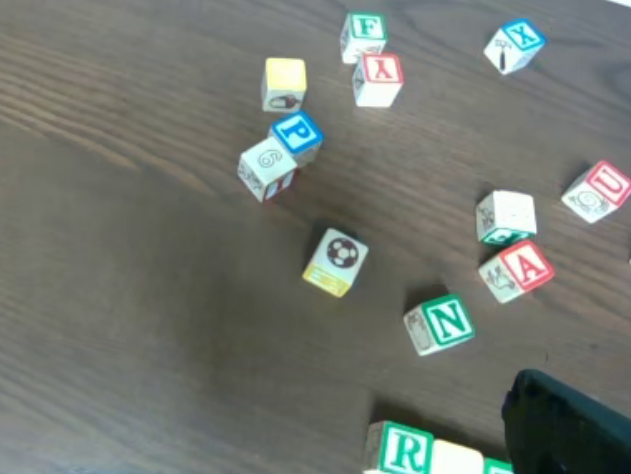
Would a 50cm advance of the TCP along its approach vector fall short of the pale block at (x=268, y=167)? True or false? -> False.
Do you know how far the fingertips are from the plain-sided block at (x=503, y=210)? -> The plain-sided block at (x=503, y=210) sits 34.7cm from the gripper's fingertips.
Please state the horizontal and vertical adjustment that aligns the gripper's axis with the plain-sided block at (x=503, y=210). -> The sideways and vertical offset from the gripper's axis to the plain-sided block at (x=503, y=210) is 19.0cm right and 9.5cm down.
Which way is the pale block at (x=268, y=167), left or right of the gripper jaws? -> The pale block at (x=268, y=167) is positioned to the gripper's right.
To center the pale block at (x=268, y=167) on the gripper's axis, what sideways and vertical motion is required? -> To center the pale block at (x=268, y=167) on the tool axis, the gripper moves 2.2cm right and 6.7cm down.
